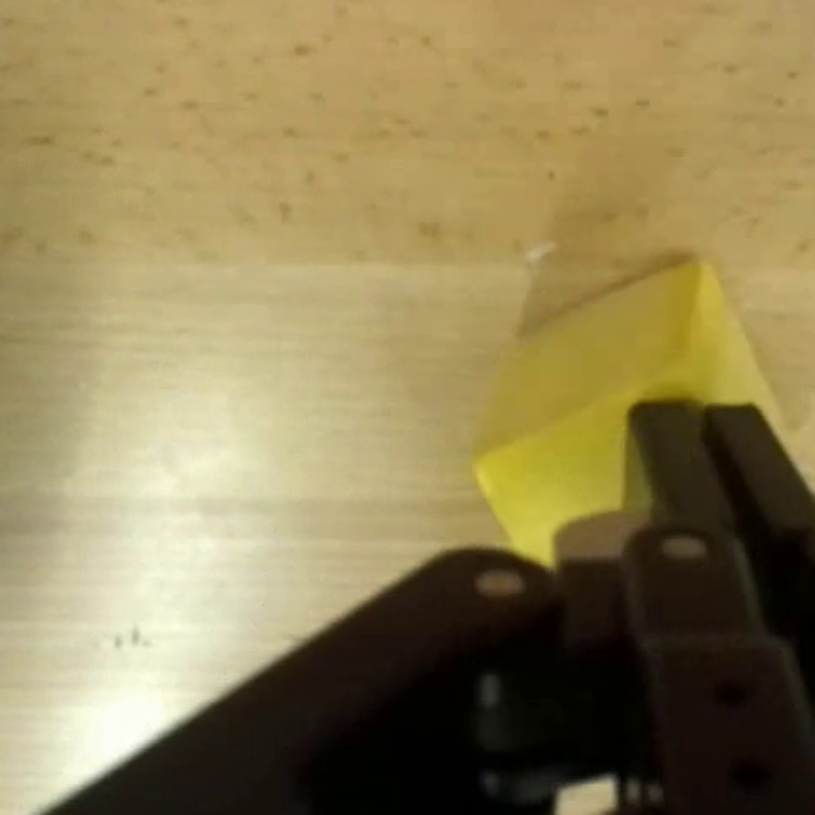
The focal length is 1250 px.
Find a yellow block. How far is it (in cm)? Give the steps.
Location: (560, 416)
Edge pixels: (477, 481), (742, 326)
Apparent span = √((742 - 477)² + (481 - 326)²) = 307 px
True span ≈ 4.6 cm
Distance from the camera = focal length × true span / apparent span = 1250 × 4.6 / 307 = 18.7 cm
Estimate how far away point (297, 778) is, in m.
0.093
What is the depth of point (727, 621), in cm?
11.4
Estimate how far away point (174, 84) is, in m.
0.179
